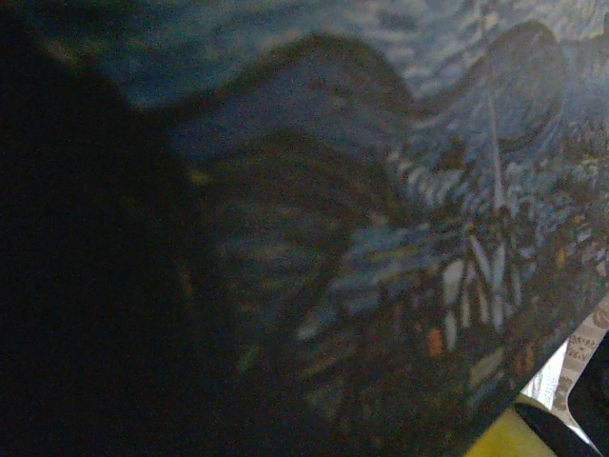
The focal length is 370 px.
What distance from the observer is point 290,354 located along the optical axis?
1.25 inches
